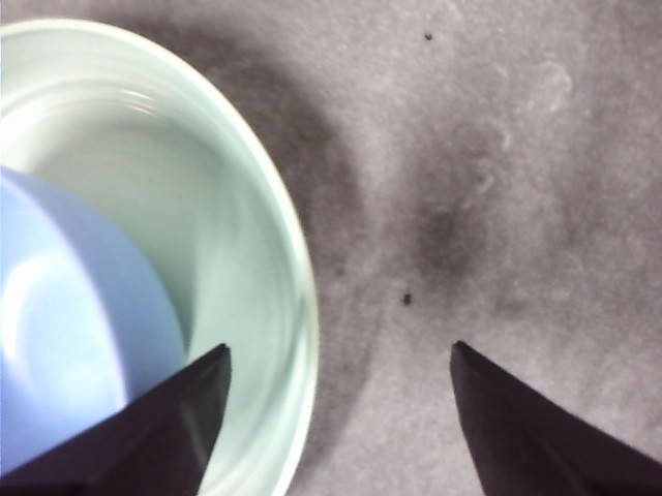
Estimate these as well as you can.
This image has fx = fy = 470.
<question>Determine whether the gripper is lined up with the bowl at <62, 331> to a tolerance of 0.046 m. Write 1 for yes and 0 for no.</question>
<answer>0</answer>
<question>how far is the bowl at <62, 331> in front of gripper along the direction its pointing</question>
<answer>0.052 m.</answer>
